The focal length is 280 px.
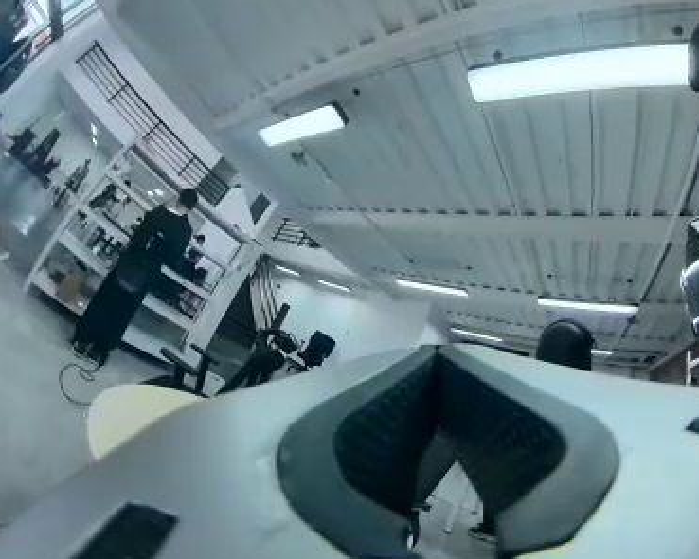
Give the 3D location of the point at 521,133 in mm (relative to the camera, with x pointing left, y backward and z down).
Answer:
(-1142, -1506, -953)

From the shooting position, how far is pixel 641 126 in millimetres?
952

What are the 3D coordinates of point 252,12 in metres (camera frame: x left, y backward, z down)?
(0.866, -1.568, -1.884)

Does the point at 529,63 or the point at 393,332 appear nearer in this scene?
the point at 529,63

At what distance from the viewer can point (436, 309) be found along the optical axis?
5865 mm

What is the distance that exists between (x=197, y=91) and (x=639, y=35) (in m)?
4.157

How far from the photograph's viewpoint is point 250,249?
13.004ft

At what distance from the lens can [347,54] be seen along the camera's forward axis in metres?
1.543

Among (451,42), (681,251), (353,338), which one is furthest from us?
(353,338)

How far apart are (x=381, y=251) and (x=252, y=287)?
4.424m

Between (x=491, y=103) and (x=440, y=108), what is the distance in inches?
15.03

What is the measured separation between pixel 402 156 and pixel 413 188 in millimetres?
455

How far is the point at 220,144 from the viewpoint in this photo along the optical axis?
11.475 feet

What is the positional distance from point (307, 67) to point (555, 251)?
9.967ft

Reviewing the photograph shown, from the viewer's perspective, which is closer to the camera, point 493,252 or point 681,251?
point 681,251

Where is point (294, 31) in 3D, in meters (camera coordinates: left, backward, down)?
(0.506, -1.593, -1.711)

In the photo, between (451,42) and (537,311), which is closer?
(451,42)

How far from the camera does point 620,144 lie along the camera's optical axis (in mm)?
1144

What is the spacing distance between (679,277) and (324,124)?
13.111ft

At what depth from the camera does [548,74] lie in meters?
0.792

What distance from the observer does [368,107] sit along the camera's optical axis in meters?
1.985

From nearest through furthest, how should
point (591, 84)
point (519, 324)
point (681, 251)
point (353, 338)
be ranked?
point (591, 84), point (681, 251), point (519, 324), point (353, 338)

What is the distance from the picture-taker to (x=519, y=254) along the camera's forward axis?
2961 millimetres
